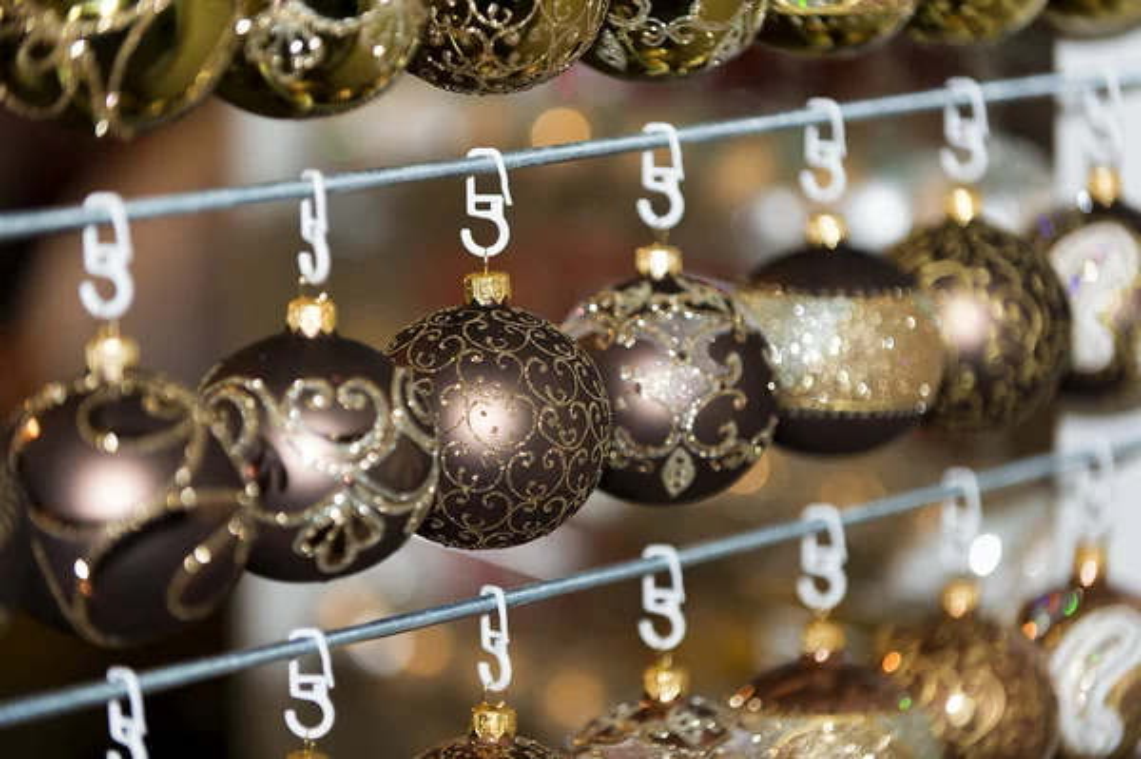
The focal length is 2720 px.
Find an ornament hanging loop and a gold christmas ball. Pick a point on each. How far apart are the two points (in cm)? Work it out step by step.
Ornament hanging loop: pixel (109, 259), depth ≈ 84.4 cm
Gold christmas ball: pixel (989, 318), depth ≈ 113.7 cm
Gap across the image ≈ 31.9 cm
Depth gap = 113.7 - 84.4 = 29.3 cm
Distance = √(gap across the image² + depth gap²) = √(31.9² + 29.3²) = 43.3 cm
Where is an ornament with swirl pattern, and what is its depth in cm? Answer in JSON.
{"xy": [677, 383], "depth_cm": 100.6}
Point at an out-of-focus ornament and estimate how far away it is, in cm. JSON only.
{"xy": [126, 486], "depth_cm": 82.5}
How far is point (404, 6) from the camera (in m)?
0.895
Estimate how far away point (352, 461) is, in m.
0.887
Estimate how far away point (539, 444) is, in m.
0.942
